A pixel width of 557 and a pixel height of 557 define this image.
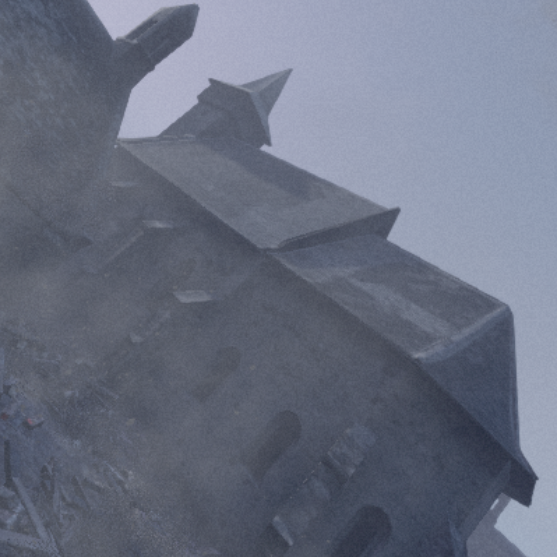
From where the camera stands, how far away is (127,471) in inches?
462

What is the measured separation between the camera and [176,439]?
1384 cm

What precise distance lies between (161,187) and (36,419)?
12.8 metres

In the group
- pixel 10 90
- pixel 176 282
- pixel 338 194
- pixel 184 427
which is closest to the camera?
pixel 10 90

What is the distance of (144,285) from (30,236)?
5.43 m

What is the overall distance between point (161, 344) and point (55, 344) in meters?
3.27

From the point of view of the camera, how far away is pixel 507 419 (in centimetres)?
1336

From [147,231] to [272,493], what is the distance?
398 inches

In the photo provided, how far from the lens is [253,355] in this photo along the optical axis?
47.4ft

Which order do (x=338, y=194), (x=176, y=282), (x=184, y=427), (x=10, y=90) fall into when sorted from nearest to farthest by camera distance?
(x=10, y=90), (x=184, y=427), (x=176, y=282), (x=338, y=194)

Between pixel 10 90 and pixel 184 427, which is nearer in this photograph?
pixel 10 90

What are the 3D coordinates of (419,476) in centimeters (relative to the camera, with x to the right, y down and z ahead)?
(350, 489, 1251)

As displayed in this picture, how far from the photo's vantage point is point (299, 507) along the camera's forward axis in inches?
431

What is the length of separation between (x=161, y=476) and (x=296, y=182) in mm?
14353

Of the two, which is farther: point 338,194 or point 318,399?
point 338,194

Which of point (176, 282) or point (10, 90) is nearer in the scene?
point (10, 90)

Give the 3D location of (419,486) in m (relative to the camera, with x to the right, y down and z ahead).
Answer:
(3.48, 5.11, 12.48)

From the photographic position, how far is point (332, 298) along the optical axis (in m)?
14.1

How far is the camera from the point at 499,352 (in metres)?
14.7

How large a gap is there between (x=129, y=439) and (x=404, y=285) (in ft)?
33.4

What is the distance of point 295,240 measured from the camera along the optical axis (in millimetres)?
16508

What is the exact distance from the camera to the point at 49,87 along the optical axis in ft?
42.1

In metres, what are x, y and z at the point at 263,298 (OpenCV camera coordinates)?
(-0.58, 0.57, 15.48)
